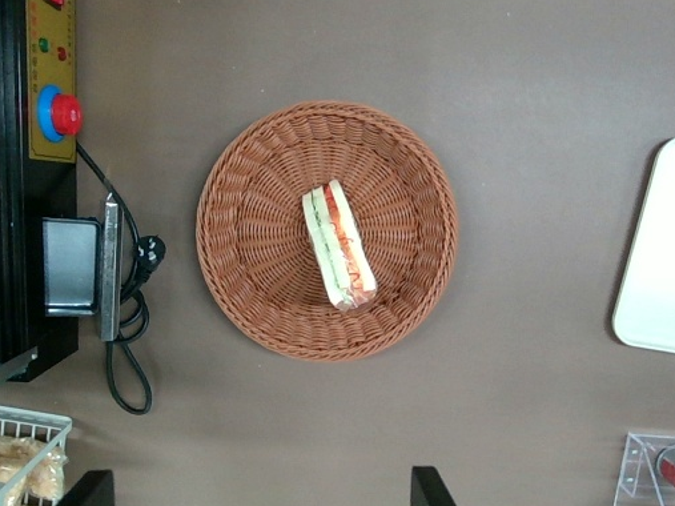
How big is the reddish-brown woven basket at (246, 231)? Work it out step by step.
Actual span ≈ 29.2 cm
Opposite edges: (196, 231), (457, 231)
Span in pixels = 457 - 196 = 261 px
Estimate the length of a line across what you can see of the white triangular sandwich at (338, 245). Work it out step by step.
Actual span ≈ 5.0 cm
Opposite edges: (314, 254), (359, 238)
Span in pixels = √((359 - 314)² + (254 - 238)²) = 48 px
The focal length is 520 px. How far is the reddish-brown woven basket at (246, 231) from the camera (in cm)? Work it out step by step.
Distance from the camera = focal length × actual span / span in pixels = 520 × 29.2 / 261 = 58.2 cm
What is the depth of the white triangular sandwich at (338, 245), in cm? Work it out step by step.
Distance from the camera = focal length × actual span / span in pixels = 520 × 5.0 / 48 = 54.2 cm
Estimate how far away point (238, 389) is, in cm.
65.9
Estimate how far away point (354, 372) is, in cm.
65.9
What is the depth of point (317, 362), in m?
0.656
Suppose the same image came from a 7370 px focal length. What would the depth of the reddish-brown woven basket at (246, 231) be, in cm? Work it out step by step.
Distance from the camera = focal length × actual span / span in pixels = 7370 × 29.2 / 261 = 824.5 cm
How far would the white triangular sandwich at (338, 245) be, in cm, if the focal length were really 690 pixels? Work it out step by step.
Distance from the camera = focal length × actual span / span in pixels = 690 × 5.0 / 48 = 71.9 cm
